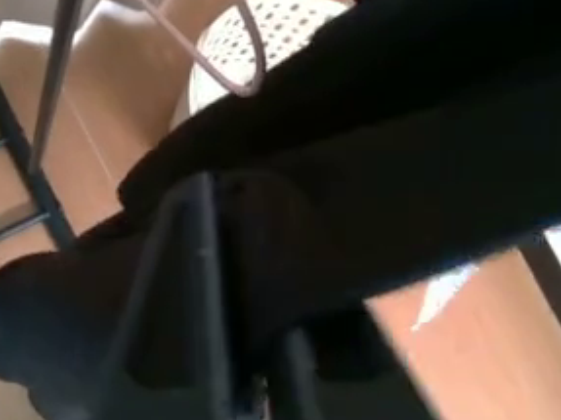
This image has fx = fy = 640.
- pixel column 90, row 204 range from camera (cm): 118.2
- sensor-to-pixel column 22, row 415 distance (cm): 106.2
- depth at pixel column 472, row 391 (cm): 145.3
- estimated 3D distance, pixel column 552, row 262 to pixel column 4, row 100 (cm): 123.5
